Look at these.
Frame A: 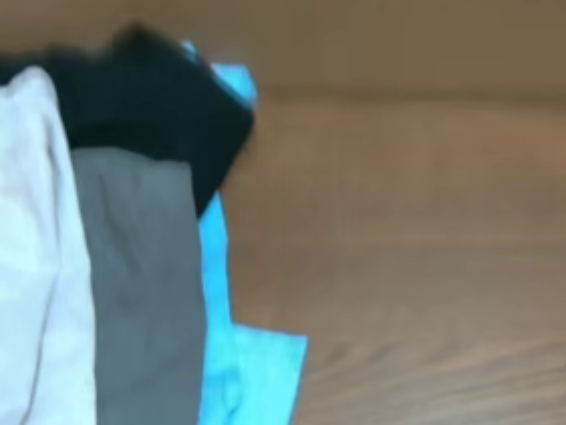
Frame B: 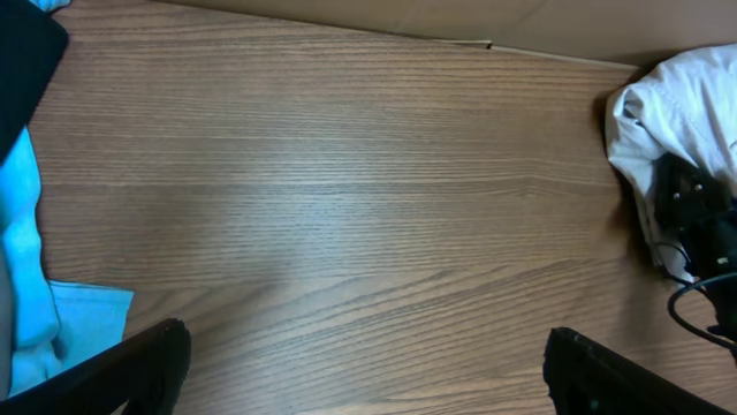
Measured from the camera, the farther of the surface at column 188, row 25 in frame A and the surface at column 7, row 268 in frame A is the surface at column 188, row 25 in frame A.
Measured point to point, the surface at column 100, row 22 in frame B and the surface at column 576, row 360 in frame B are 410 mm apart.
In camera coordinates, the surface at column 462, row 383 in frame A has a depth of 458 mm.
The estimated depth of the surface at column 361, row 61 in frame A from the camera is 596 mm.
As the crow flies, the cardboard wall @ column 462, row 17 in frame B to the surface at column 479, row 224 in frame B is 224 mm.
